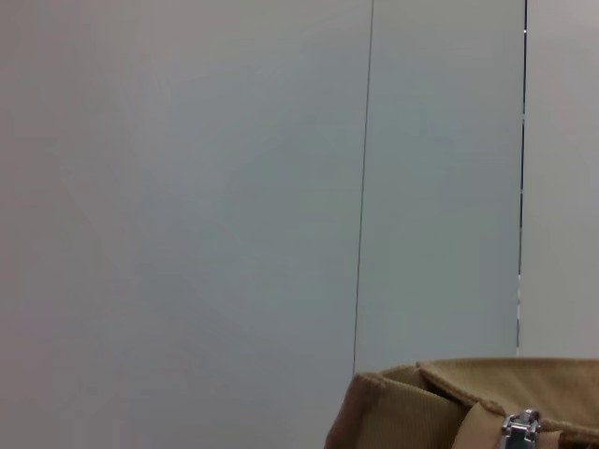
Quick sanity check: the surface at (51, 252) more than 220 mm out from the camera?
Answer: yes
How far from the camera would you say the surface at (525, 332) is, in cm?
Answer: about 89.2 cm
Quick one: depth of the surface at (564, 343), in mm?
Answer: about 851 mm
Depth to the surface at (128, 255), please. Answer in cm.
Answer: about 43.1 cm
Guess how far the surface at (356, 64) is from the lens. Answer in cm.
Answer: about 62.1 cm
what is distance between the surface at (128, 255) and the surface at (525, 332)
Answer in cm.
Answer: about 68.3 cm
